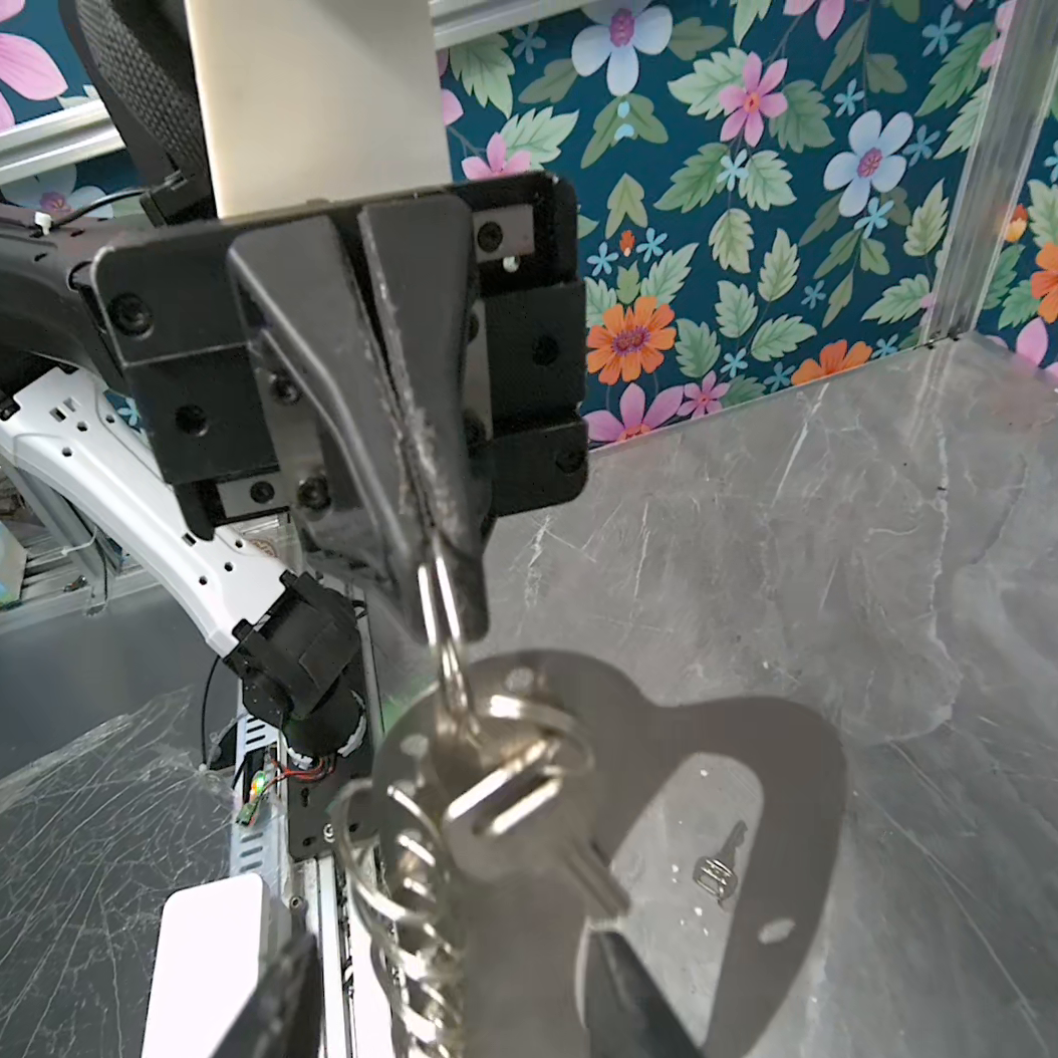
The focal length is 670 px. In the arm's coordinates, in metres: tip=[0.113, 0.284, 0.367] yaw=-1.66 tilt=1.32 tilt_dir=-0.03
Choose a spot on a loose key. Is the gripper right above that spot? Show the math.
Loose key: pixel (721, 866)
Going straight down, the gripper lands: below the image
Error right in the image ~ 0.111 m
Error up in the image ~ 0.173 m
Image right, in the arm's axes = (cos(yaw), sin(yaw)) = (cos(-1.66), sin(-1.66)) = (-0.089, -0.996)
Image up, in the arm's axes = (-sin(yaw), cos(yaw)) = (0.996, -0.089)
Move = error right * image right + error up * image up = 0.111 * (-0.089, -0.996) + 0.173 * (0.996, -0.089) = (0.162, -0.126) m
New position = tip + move = (0.113, 0.284) + (0.162, -0.126) = (0.275, 0.158) m
Distance to move = sqrt(0.162**2 + (-0.126)**2) = 0.205 m
Lined up (within 0.02 m)? 0.205 >= 0.02, so no
